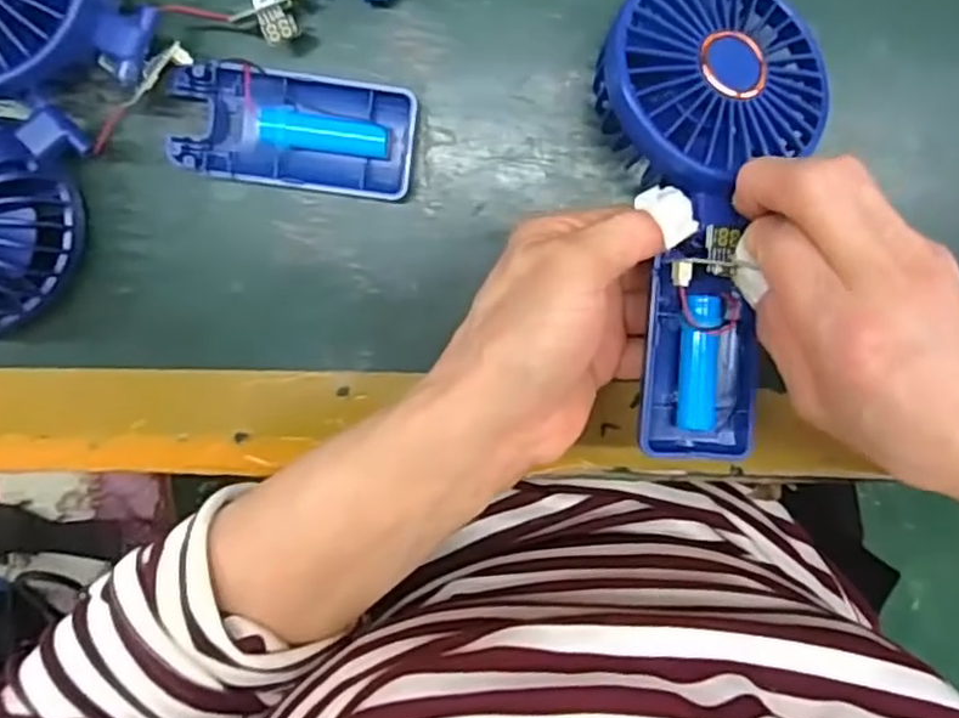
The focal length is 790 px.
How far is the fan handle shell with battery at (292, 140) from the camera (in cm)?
32.0
